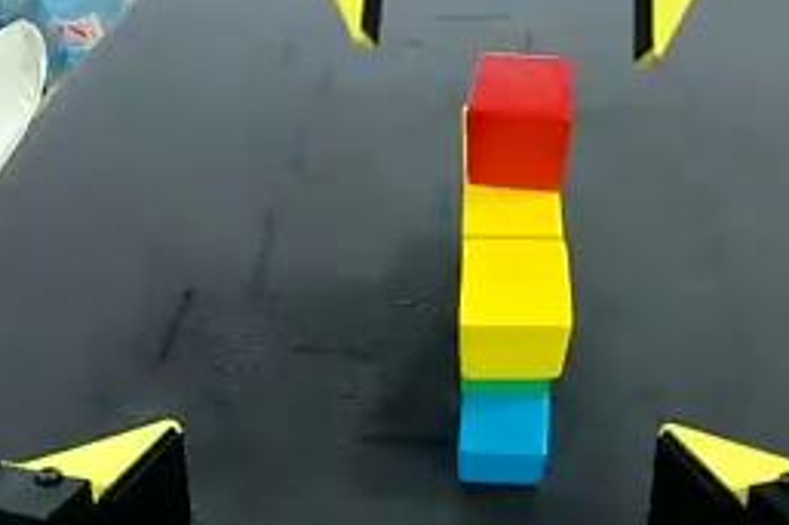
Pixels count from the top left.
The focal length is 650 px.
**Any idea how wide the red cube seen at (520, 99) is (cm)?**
3.0 centimetres

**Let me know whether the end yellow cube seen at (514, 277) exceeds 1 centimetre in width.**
yes

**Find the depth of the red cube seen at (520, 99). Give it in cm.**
18.9 centimetres

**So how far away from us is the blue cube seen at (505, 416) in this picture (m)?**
0.210 metres

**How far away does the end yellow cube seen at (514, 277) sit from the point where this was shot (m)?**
0.180 metres

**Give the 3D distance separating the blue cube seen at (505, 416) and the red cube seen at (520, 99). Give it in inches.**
4.1 inches

